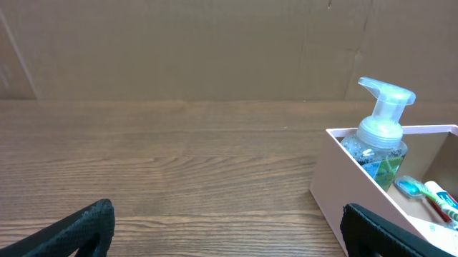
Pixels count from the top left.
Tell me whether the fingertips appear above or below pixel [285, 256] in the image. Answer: above
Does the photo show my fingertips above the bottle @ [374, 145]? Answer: no
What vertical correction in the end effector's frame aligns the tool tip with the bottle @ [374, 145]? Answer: down: 53 mm
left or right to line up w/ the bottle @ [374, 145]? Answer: right
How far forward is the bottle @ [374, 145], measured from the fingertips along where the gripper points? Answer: 144 mm
